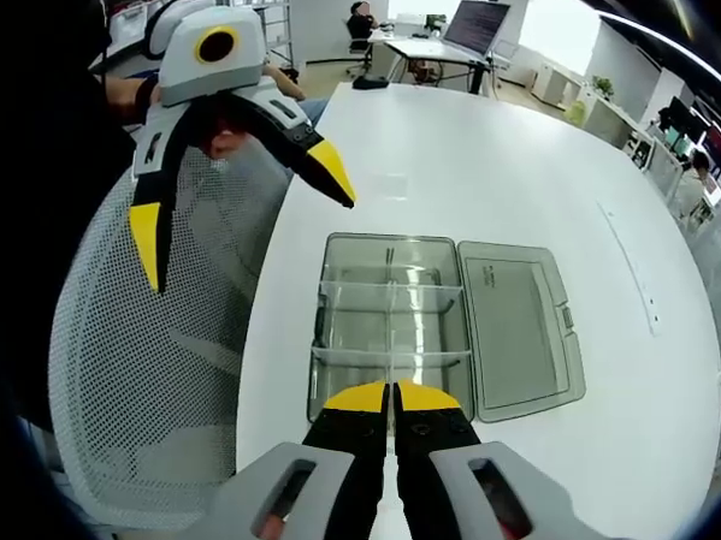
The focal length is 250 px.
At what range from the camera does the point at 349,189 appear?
159 millimetres

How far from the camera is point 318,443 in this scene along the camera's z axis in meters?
0.06

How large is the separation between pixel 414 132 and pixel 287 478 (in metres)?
0.49

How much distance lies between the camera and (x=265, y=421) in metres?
0.18

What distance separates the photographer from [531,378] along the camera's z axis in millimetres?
180

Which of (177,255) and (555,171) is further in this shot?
(555,171)

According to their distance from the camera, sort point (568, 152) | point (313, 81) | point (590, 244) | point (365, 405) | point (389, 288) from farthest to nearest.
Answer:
point (313, 81) > point (568, 152) > point (590, 244) > point (389, 288) > point (365, 405)

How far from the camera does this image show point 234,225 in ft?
0.86

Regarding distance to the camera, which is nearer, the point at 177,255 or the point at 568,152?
the point at 177,255

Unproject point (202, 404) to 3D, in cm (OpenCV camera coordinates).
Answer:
(-15.4, 12.7, 18.3)

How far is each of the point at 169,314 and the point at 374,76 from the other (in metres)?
0.71

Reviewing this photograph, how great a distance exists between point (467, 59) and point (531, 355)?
2.595ft

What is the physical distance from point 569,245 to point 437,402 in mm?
340

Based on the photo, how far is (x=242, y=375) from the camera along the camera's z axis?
0.20 meters

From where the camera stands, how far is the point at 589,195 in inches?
13.43

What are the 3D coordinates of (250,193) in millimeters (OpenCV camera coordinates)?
(-138, -95, 286)

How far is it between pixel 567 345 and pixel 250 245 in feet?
1.18

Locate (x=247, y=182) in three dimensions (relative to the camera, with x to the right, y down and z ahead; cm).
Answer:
(-14.2, -10.7, 27.9)

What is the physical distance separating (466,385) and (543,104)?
4619 mm

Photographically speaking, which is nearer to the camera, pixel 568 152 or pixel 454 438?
pixel 454 438

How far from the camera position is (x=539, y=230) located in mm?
287

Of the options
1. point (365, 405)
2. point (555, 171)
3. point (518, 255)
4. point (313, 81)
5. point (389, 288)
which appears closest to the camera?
point (365, 405)

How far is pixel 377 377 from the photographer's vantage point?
8.03 inches
